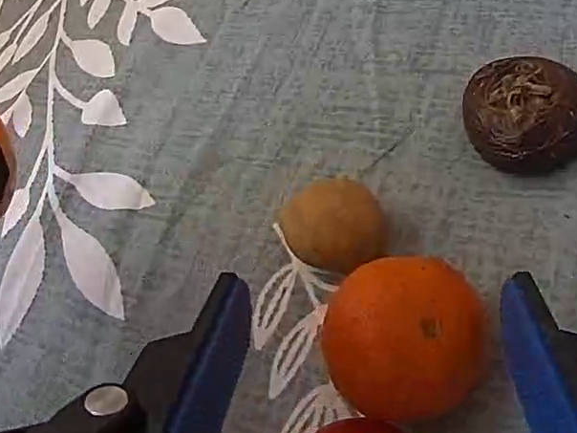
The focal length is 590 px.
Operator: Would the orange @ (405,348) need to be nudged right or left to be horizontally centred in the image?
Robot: left
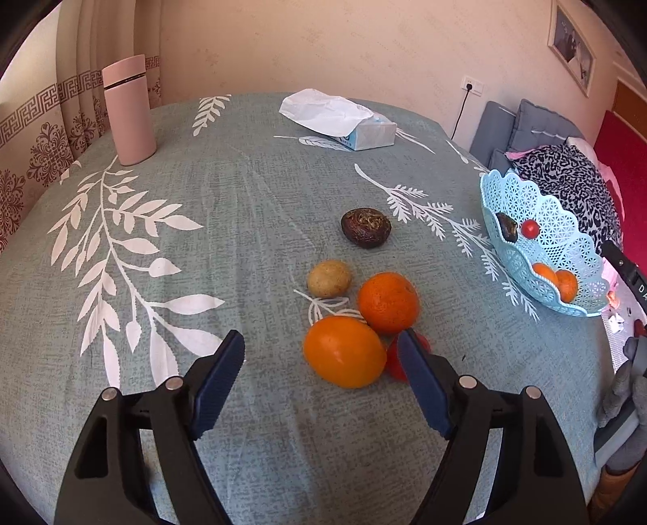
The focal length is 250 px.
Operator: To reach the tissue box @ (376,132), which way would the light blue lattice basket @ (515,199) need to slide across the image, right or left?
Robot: left
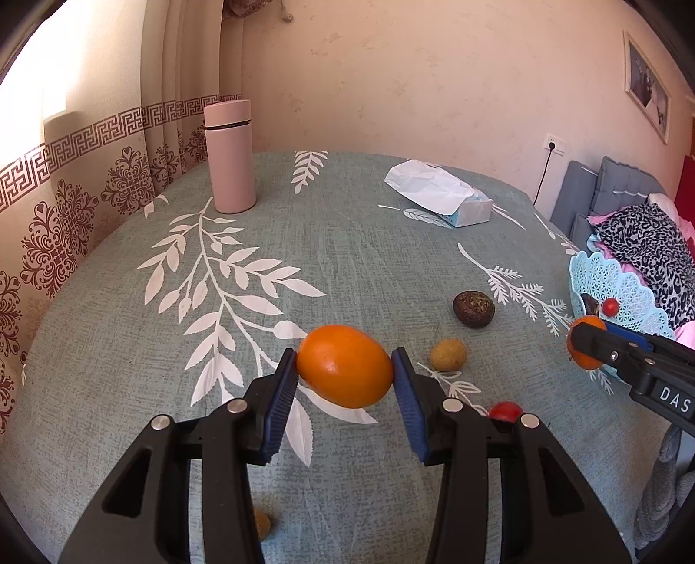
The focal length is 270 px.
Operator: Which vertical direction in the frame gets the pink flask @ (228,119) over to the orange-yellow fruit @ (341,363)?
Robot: down
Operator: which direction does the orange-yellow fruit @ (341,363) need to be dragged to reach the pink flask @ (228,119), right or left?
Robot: left
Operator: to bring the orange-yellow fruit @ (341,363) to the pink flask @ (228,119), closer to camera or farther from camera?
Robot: farther
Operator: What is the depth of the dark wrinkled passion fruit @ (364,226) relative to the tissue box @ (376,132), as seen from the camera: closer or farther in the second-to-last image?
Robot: closer
